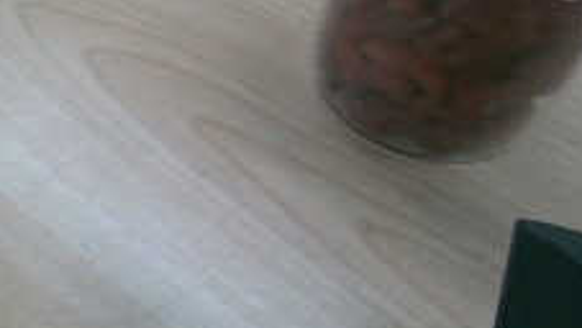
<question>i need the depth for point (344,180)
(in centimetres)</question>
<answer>roughly 11.8 centimetres</answer>
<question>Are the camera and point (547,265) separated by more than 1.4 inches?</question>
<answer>yes</answer>
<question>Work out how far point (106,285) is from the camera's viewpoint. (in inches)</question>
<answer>roughly 3.8 inches</answer>
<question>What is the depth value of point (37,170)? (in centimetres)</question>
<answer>roughly 10.8 centimetres</answer>
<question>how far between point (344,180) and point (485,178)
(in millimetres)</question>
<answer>roughly 30 millimetres</answer>
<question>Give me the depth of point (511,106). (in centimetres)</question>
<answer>roughly 11.1 centimetres</answer>
